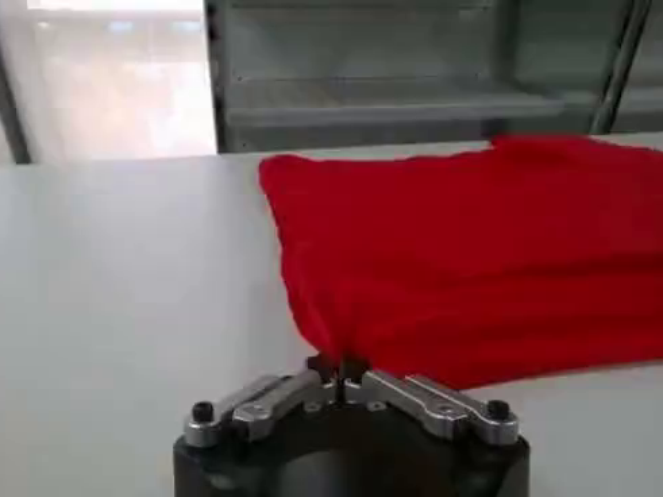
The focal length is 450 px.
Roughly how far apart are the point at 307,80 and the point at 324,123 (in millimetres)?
369

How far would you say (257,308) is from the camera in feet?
0.899

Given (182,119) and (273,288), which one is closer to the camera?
(273,288)

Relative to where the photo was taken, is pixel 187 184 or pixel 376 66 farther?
pixel 376 66

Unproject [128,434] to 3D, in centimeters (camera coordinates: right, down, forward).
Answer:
(-8.9, 8.2, 19.0)

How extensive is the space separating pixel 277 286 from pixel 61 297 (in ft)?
0.455

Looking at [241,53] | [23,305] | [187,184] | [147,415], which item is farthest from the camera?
[241,53]

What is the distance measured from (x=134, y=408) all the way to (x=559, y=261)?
298mm

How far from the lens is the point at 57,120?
147.4 cm

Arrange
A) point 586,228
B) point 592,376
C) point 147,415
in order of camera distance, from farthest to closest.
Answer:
point 586,228 → point 592,376 → point 147,415

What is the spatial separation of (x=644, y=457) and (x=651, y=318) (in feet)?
0.377

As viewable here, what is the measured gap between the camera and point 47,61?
138.6 cm

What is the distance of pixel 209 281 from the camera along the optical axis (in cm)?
29.9

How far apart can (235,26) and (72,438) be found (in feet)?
4.314

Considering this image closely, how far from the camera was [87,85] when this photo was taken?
1.436m

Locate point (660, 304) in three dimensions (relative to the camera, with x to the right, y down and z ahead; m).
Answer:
(0.210, 0.036, 0.293)

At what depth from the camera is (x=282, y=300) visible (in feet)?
0.923

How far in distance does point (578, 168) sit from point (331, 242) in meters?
0.351

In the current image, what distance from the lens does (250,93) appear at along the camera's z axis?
3.924 feet

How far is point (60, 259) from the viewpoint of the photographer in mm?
317

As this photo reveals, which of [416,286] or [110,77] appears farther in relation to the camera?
[110,77]

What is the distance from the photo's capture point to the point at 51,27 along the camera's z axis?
134.5 centimetres

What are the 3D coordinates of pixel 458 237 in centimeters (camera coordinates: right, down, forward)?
(9.8, -0.9, 35.0)
